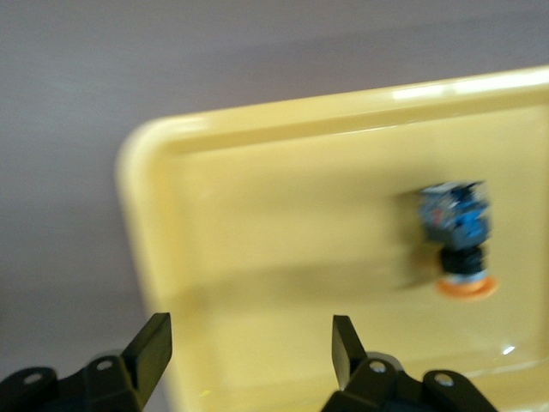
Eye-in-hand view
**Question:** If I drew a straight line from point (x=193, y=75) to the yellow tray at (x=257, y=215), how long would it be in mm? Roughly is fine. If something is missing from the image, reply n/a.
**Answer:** Roughly 104 mm.

